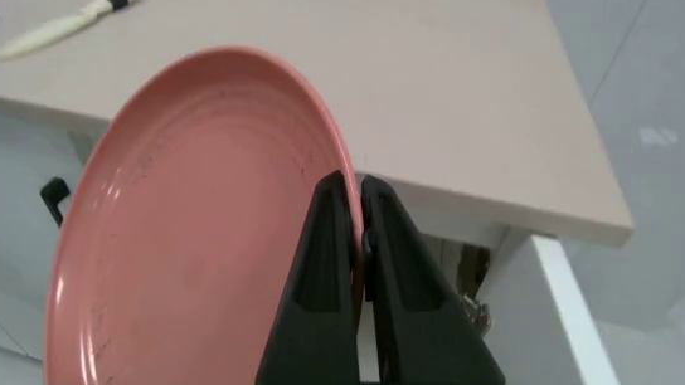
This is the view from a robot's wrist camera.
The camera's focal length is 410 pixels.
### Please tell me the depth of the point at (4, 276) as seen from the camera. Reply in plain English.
That's 58.0 cm.

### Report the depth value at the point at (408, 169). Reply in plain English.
The point at (408, 169) sits about 25.9 cm away.

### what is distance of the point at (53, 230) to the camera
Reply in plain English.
It's roughly 43.6 cm from the lens.

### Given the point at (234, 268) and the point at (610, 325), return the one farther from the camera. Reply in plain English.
It would be the point at (610, 325).

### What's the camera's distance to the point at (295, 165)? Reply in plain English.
Estimated at 14.1 cm.

